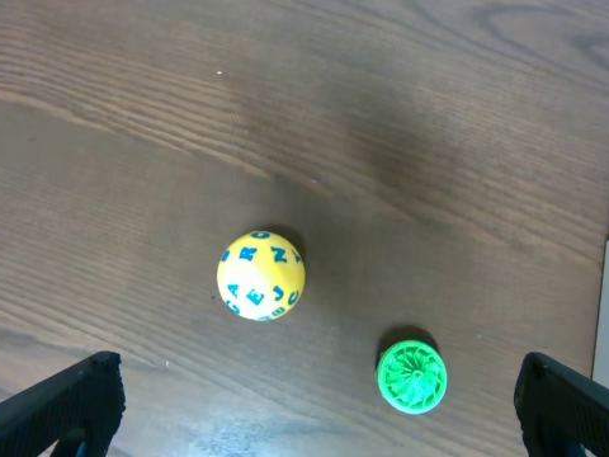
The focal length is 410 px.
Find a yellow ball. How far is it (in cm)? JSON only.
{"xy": [261, 267], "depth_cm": 28.7}
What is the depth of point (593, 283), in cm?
35.6
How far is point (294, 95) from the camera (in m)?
0.403
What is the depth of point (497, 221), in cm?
37.0
